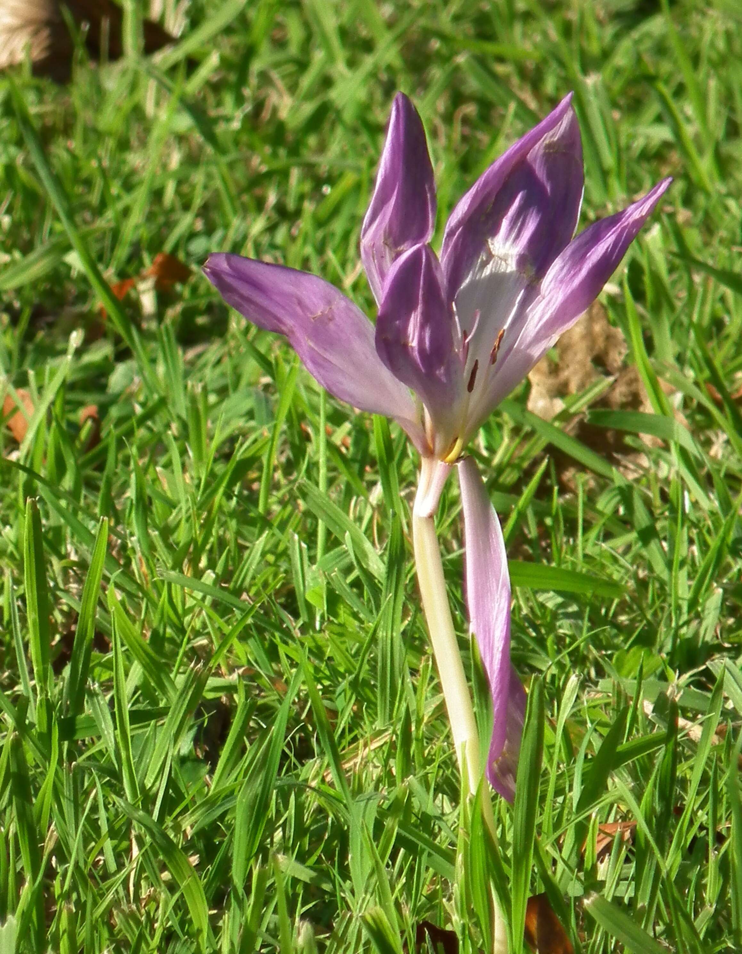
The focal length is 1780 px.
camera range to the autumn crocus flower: 0.296 meters
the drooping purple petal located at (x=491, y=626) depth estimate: 0.299 meters
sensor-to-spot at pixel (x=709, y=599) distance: 0.401 meters
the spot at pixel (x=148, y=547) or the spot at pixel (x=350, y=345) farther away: The spot at pixel (x=148, y=547)
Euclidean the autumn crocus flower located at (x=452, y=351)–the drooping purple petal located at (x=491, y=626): 0.046 meters
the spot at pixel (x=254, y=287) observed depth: 0.290 meters
